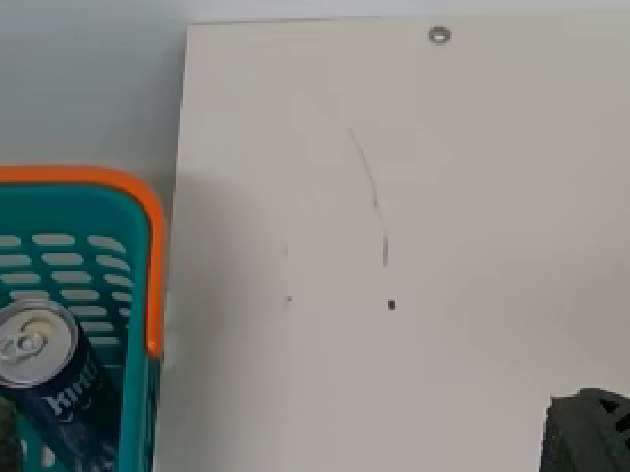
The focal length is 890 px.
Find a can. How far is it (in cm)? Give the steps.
Location: (35, 352)
Edges: (28, 416), (97, 356)
Apparent size = sqrt((97 - 28)**2 + (416 - 356)**2) = 91 px
Actual size ~ 5.0 cm
Distance from the camera = focal length * actual size / apparent size = 890 * 5.0 / 91 = 48.9 cm
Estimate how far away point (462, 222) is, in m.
0.529
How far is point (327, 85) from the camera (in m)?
0.580
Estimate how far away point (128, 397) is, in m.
0.415
